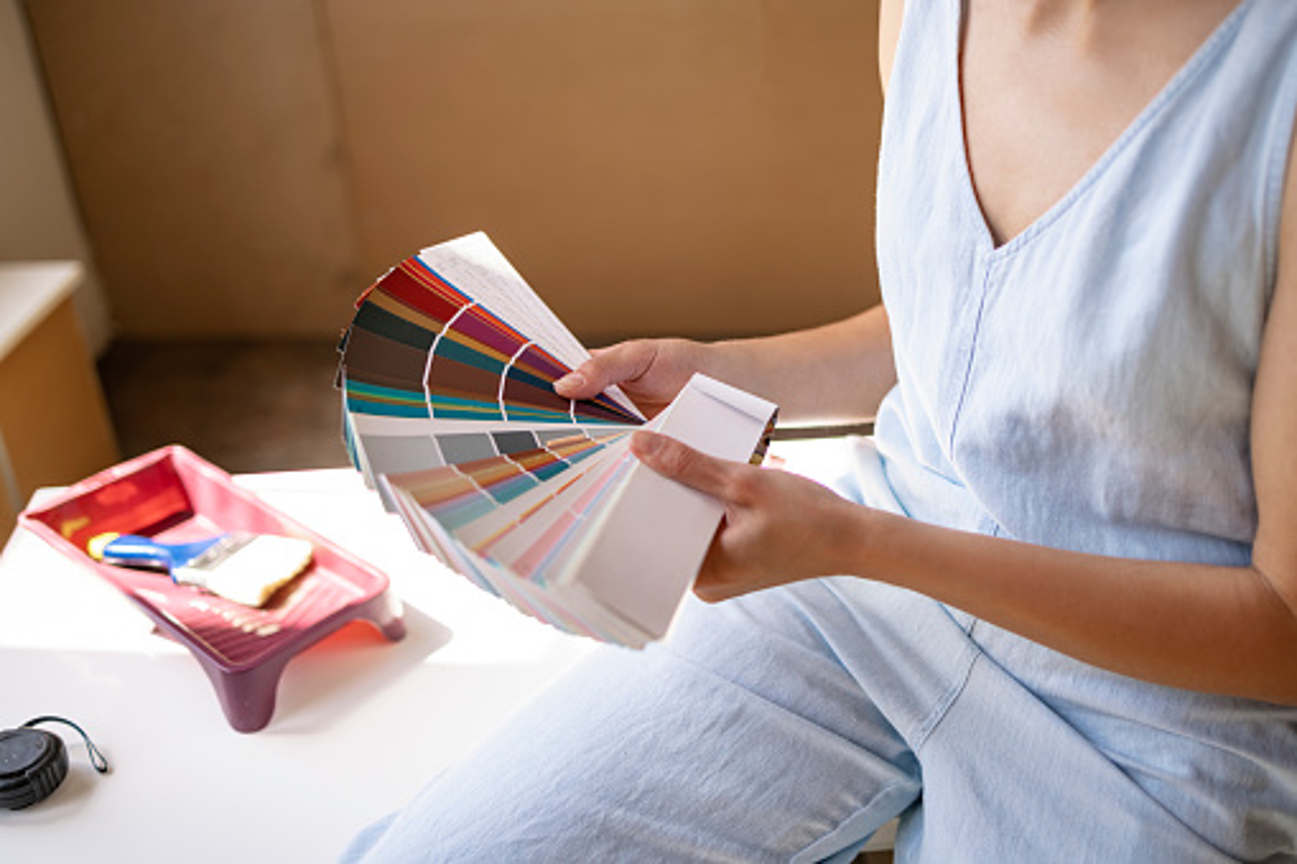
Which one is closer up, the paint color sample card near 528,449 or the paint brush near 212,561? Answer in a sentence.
Checking the paint color sample card near 528,449 against the paint brush near 212,561, the one with less depth is the paint color sample card.
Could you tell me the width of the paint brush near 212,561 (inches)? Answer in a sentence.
The physical width of the paint brush near 212,561 comes out to 1.6 in.
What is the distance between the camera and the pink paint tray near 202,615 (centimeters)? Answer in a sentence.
The estimated depth of the pink paint tray near 202,615 from the camera is 129.1 cm.
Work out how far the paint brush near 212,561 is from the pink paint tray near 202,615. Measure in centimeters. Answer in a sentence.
Measured in 3D, the distance from the paint brush near 212,561 to the pink paint tray near 202,615 is 5.2 cm.
